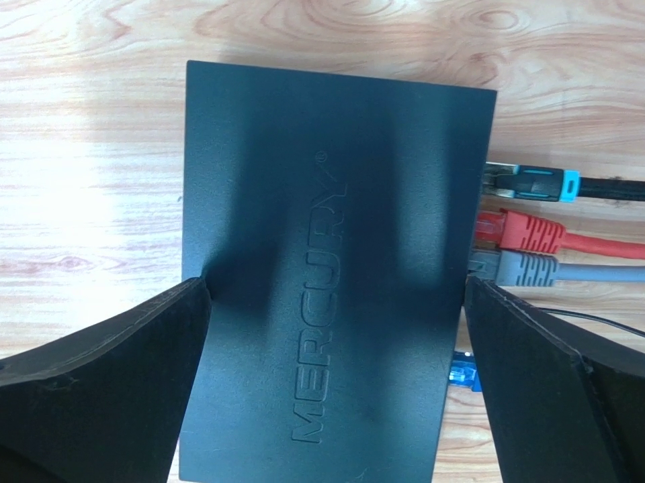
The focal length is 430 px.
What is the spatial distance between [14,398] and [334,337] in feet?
0.33

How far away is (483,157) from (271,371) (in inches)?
4.01

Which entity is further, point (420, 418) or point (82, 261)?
point (82, 261)

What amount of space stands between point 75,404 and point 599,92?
187 millimetres

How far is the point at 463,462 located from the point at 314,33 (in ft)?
0.64

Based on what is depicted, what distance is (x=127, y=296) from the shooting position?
188mm

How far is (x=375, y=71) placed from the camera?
6.30 inches

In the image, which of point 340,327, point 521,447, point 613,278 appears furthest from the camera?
point 613,278

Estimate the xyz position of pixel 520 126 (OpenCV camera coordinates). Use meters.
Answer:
(0.075, -0.044, 0.161)

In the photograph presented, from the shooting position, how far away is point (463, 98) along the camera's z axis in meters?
0.13

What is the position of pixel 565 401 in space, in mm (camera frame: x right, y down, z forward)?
(47, 31, 81)

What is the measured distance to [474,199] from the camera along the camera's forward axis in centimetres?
13.7

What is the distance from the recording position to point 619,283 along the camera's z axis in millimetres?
174

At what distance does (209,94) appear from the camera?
0.14 meters

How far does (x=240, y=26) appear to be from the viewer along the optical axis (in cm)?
15.9

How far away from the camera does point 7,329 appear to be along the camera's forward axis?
0.20 metres

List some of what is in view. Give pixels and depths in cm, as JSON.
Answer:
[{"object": "small blue plug", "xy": [461, 369], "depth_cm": 16.3}, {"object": "switch", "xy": [324, 261], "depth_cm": 14.4}]

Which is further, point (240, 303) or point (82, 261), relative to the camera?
point (82, 261)
